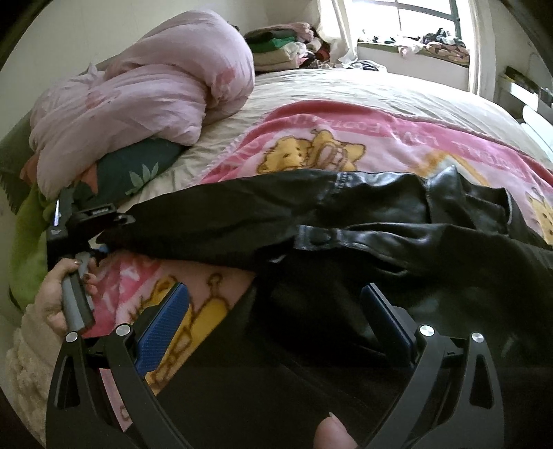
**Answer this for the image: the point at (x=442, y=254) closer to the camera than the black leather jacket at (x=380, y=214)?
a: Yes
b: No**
a

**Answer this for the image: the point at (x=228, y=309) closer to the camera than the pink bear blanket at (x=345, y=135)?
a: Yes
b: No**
a

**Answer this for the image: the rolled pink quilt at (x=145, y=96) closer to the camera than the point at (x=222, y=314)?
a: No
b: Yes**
a

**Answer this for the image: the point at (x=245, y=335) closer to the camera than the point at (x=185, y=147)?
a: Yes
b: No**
a

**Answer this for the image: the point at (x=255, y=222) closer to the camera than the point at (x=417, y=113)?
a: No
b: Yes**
b

